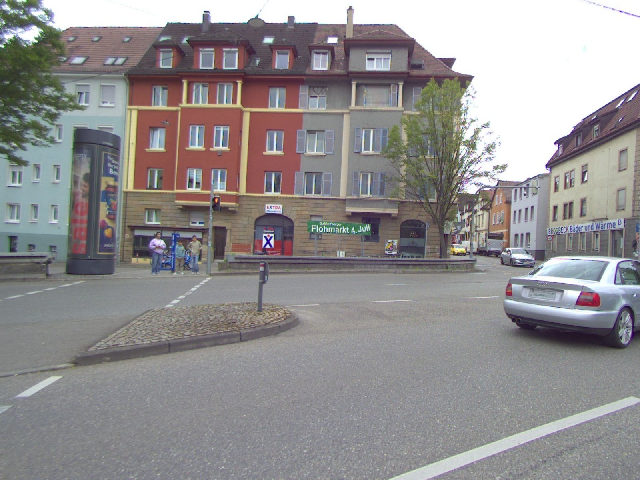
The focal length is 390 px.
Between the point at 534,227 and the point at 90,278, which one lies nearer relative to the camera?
the point at 90,278

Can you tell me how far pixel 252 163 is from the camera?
31.8 m

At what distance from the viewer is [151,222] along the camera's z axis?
3276 cm

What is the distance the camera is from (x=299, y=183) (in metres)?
31.2

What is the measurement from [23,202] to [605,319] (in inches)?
1603

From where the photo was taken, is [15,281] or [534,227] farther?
[534,227]

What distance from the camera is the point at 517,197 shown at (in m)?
54.1

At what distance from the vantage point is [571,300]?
5629 mm

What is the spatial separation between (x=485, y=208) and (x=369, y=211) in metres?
48.0

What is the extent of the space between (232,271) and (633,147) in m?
33.0

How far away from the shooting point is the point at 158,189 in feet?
107

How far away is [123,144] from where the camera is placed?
3314 centimetres

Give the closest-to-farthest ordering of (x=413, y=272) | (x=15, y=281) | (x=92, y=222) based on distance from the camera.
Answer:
(x=15, y=281), (x=92, y=222), (x=413, y=272)

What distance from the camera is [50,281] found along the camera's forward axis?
1153 centimetres

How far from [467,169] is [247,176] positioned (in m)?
16.9

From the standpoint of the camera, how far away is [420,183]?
3018 cm

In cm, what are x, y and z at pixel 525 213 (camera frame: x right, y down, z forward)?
(2706, -332, 5074)

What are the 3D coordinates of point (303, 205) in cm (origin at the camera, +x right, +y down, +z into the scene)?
(-127, -266, 3118)

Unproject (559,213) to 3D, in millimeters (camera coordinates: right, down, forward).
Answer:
(26122, -2793, 41858)

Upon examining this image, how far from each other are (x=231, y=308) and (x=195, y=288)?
4.31 m

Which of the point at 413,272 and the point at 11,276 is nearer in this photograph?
the point at 11,276

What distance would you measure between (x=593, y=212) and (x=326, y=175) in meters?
25.3

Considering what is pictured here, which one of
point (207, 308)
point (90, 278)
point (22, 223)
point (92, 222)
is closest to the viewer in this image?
point (207, 308)
